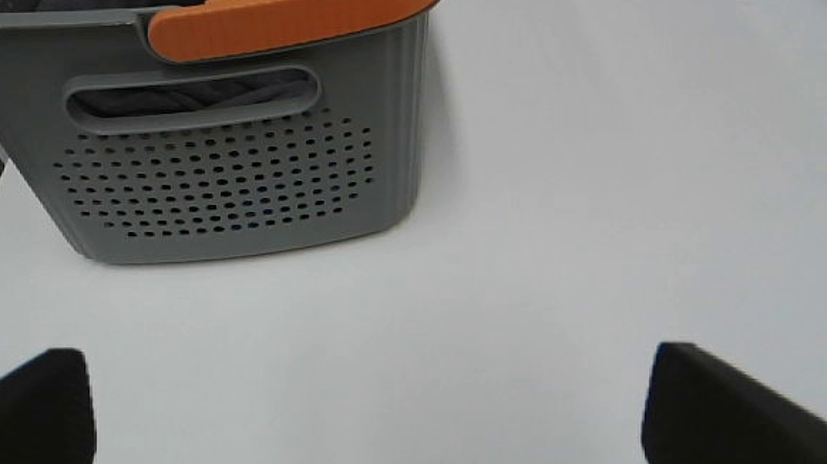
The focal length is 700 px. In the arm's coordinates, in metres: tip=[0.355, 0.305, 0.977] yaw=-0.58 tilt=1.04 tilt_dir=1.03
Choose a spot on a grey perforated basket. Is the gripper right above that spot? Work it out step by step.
Grey perforated basket: pixel (245, 185)
Where the gripper would land: below the image
Error right in the image ≈ -0.076 m
Error up in the image ≈ 0.206 m
Image right, in the arm's axes = (cos(yaw), sin(yaw)) = (cos(-0.58), sin(-0.58)) = (0.836, -0.548)
Image up, in the arm's axes = (-sin(yaw), cos(yaw)) = (0.548, 0.836)
Move = error right × image right + error up × image up = -0.076 × (0.836, -0.548) + 0.206 × (0.548, 0.836) = (0.049, 0.214) m
New position = tip + move = (0.355, 0.305) + (0.049, 0.214) = (0.404, 0.519) m
Length of the move = √(0.049² + 0.214²) = 0.220 m
Lined up (within 0.02 m)? 0.220 ≥ 0.02, so no
